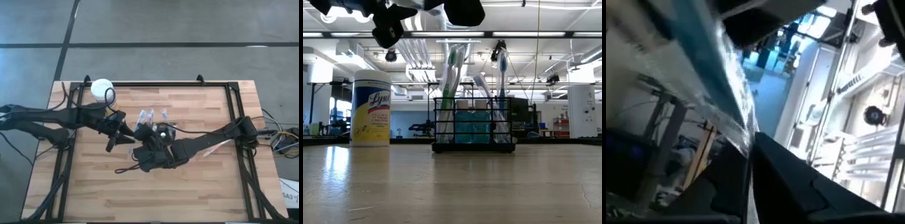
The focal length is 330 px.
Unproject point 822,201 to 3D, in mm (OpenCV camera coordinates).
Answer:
(13, 17, 65)

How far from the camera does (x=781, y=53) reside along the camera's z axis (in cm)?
452.1

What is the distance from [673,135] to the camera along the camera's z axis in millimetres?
2746

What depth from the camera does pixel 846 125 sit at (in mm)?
4542

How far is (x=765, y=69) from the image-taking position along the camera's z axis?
4.498 m

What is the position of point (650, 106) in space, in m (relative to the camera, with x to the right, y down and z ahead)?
(-1.004, -0.053, 3.036)

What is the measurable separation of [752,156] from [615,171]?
283.0 centimetres

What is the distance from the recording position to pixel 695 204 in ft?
0.202

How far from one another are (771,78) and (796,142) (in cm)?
93.9

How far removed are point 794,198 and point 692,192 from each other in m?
0.020

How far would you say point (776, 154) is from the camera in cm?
8.8

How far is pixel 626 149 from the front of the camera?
2649mm

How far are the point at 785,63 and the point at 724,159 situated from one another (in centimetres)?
451.6

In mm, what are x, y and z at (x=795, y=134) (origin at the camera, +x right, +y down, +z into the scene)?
(536, 302, 4559)

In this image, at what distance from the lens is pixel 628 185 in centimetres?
263.4

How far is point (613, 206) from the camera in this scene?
2.651m
